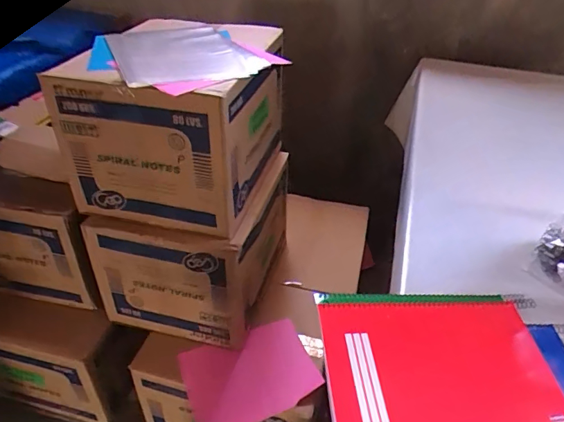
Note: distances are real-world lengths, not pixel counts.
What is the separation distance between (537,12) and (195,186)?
1159mm

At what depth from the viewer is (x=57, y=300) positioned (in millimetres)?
1059

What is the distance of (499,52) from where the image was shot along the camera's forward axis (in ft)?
4.627

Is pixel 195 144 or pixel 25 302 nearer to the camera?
pixel 195 144

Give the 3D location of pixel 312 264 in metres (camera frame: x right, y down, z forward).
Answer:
(0.091, 0.158, 1.338)

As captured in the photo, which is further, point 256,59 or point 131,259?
point 131,259

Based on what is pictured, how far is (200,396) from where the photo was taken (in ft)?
3.160

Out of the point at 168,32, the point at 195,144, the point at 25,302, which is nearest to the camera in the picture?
the point at 195,144

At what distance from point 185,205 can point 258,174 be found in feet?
0.646

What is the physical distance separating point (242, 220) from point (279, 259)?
45.4 centimetres

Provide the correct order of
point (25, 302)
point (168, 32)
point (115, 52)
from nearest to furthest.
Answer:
point (115, 52), point (168, 32), point (25, 302)

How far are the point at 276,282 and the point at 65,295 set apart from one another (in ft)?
1.646

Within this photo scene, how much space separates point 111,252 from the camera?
92.4 cm

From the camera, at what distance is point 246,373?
0.989 meters

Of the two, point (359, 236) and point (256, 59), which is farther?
point (359, 236)

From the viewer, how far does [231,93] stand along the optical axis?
741 millimetres

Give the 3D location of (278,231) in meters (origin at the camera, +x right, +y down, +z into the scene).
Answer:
(-0.008, 0.052, 1.160)

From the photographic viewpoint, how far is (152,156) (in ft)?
2.601

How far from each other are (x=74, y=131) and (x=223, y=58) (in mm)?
293

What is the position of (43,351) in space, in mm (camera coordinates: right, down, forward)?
(-513, 302, 975)

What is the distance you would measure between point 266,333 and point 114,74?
0.636 metres

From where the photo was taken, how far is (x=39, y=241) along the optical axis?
0.954 meters

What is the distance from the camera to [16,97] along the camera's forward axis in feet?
3.412
